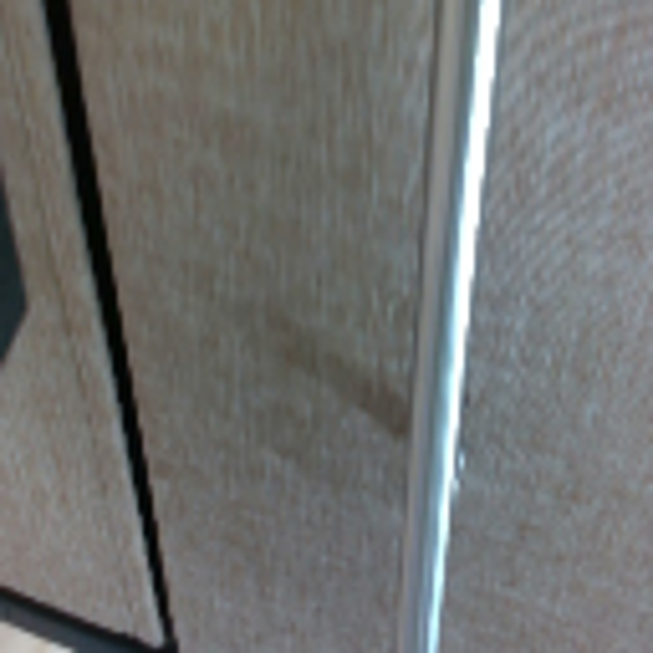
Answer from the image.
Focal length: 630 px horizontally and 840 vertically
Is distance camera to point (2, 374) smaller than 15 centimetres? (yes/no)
no
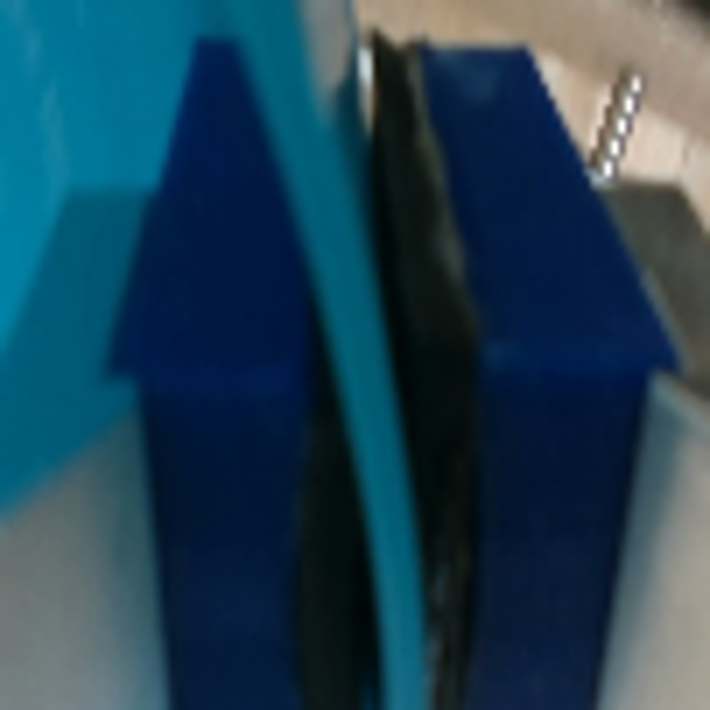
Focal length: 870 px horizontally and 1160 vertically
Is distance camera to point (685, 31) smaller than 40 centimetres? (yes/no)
no
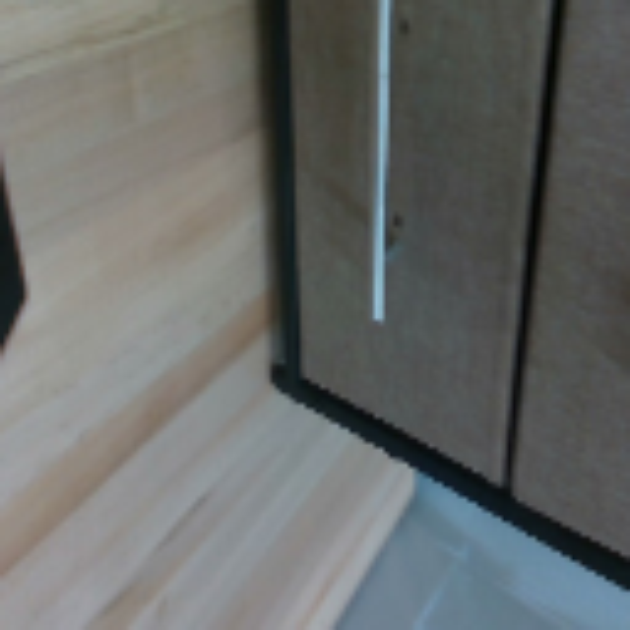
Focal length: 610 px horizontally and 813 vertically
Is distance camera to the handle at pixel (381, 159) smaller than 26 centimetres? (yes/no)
no
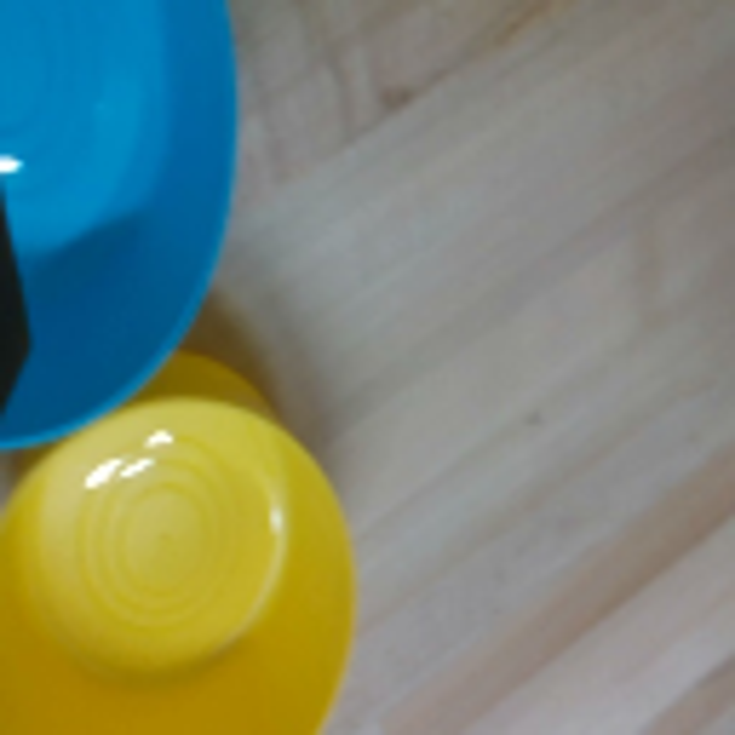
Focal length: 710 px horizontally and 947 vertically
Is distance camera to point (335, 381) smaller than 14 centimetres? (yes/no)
no
